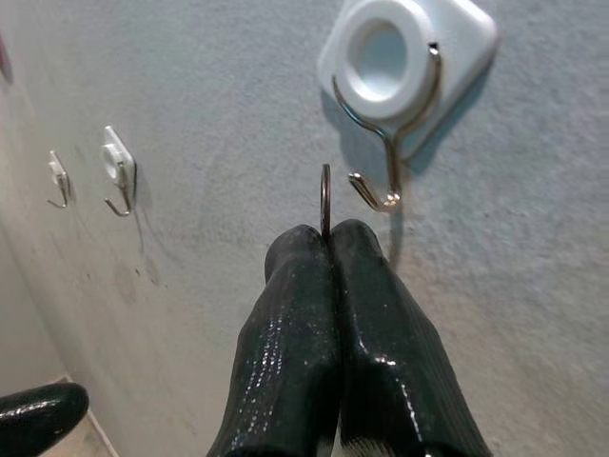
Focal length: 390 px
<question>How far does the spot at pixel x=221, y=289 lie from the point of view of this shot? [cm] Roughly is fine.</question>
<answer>Relative to the camera, the spot at pixel x=221, y=289 sits at a depth of 23 centimeters.</answer>
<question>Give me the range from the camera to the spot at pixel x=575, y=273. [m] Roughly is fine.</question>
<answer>From where the picture was taken, the spot at pixel x=575, y=273 is about 0.09 meters away.</answer>
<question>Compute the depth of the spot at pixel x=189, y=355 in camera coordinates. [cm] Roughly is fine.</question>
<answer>The estimated depth of the spot at pixel x=189, y=355 from the camera is 32 centimeters.</answer>
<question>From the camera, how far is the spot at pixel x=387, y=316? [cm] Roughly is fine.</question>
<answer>The distance between the lens and the spot at pixel x=387, y=316 is 6 centimeters.</answer>
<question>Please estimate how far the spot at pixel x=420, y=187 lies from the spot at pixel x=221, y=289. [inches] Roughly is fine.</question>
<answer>Taking depth into account, the spot at pixel x=420, y=187 and the spot at pixel x=221, y=289 are 6 inches apart.</answer>
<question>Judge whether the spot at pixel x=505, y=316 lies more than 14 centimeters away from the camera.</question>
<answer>No.</answer>
